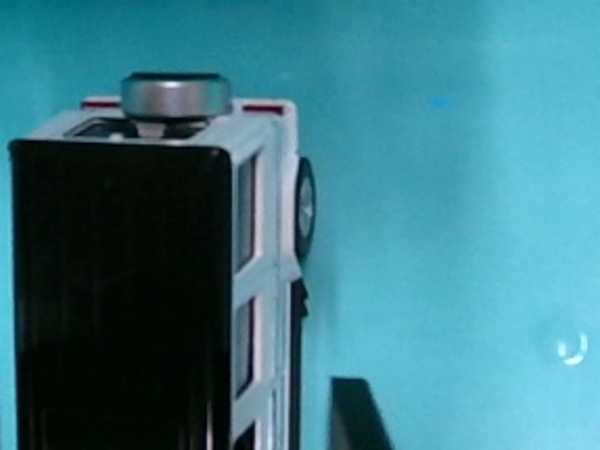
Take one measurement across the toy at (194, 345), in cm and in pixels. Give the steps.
True size ≈ 5.3 cm
Endpoints: (17, 345), (300, 345)
Size in pixels = 300 − 17 = 283 px
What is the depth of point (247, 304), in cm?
13.6
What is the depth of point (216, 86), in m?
0.14
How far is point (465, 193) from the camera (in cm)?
17.4
